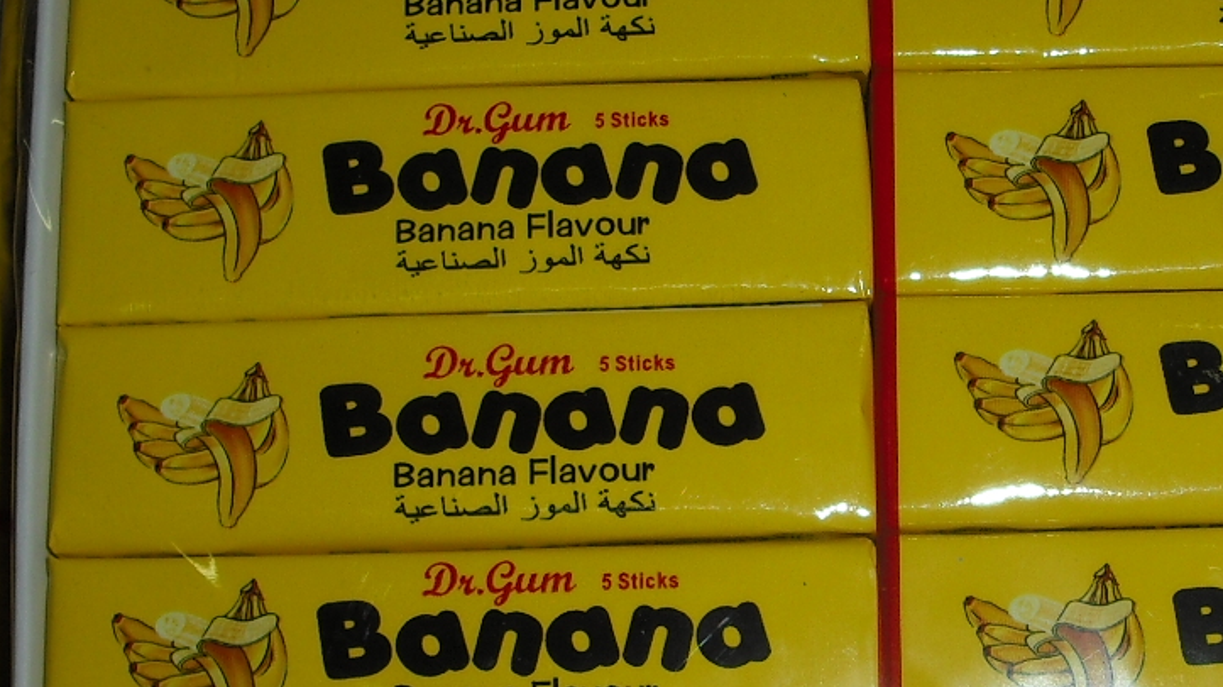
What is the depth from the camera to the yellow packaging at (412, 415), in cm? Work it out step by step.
Edges: (52, 441), (870, 420)
Actual span across the view: about 7.5 cm
Apparent span = sqrt((870 - 52)^2 + (441 - 420)^2) = 818 px
Focal length: about 2970 px
Distance from the camera = focal length * actual span / apparent span = 2970 * 7.5 / 818 = 27.2 cm
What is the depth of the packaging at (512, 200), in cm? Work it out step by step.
Edges: (61, 220), (871, 190)
Actual span across the view: about 7.5 cm
Apparent span = sqrt((871 - 61)^2 + (220 - 190)^2) = 811 px
Distance from the camera = focal length * actual span / apparent span = 2970 * 7.5 / 811 = 27.5 cm
